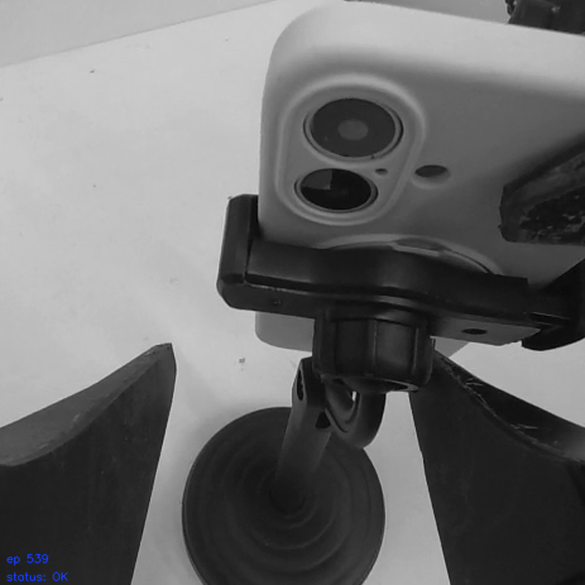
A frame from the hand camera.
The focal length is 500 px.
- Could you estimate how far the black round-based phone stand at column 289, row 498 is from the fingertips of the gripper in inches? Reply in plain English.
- It measures 5.7 inches.
